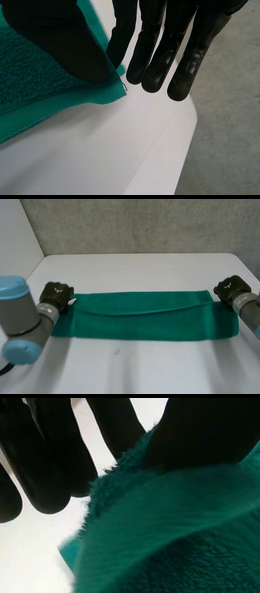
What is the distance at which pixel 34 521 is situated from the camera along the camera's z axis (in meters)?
0.421

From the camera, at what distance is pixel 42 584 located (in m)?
0.315

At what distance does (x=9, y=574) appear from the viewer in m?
0.368

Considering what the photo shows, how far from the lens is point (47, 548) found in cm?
35.6

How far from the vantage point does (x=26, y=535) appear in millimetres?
409

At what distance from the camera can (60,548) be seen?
1.113ft

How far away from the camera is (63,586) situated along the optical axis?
293 mm

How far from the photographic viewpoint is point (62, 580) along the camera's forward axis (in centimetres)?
30.1
